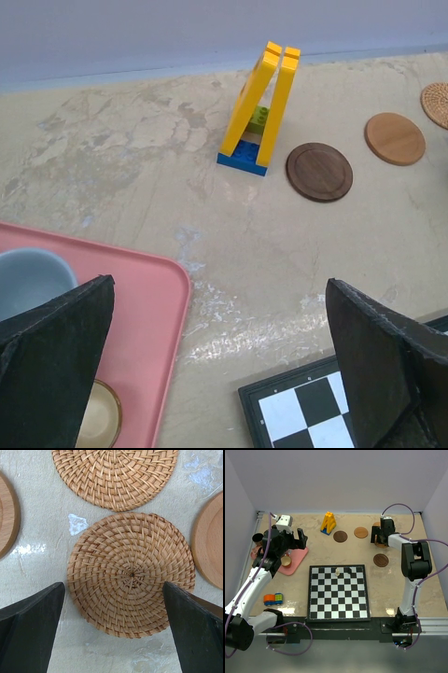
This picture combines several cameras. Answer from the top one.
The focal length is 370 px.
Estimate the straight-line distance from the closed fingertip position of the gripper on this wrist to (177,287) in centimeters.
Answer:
24.9

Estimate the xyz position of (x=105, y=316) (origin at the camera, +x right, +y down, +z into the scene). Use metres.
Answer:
(-0.045, 0.035, 0.139)

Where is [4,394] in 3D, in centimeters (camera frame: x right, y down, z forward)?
(-4.7, 3.7, 8.0)

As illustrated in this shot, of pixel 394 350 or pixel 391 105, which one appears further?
pixel 391 105

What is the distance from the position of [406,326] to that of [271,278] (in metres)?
0.317

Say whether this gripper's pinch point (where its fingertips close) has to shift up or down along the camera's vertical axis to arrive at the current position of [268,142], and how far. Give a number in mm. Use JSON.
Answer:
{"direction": "up", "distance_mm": 120}

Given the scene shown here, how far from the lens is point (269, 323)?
38.6cm

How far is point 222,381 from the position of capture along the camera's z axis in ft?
1.169

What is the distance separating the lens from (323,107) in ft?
1.736

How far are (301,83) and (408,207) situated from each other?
241mm

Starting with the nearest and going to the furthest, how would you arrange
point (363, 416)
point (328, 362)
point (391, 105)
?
point (363, 416)
point (328, 362)
point (391, 105)

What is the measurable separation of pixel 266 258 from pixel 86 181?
0.758ft

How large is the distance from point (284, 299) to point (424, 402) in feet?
1.091

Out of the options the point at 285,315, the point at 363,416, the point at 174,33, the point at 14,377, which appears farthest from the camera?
the point at 174,33

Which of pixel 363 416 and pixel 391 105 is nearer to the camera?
pixel 363 416

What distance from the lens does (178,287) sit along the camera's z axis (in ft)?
1.277

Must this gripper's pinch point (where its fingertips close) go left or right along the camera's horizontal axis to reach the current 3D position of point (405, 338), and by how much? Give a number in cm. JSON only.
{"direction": "right", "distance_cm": 4.5}

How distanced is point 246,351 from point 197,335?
0.175 ft

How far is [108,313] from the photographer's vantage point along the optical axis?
14.3cm

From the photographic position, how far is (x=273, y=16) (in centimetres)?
52.0

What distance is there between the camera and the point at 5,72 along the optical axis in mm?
491

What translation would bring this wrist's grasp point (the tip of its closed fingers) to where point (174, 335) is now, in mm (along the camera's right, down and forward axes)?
(-48, 87, 220)

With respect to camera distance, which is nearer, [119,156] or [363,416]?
[363,416]

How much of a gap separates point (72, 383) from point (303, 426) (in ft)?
0.923

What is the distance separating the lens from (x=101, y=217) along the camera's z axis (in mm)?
419

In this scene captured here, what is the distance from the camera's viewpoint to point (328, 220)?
447mm

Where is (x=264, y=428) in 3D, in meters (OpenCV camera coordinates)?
(0.037, 0.185, 0.324)
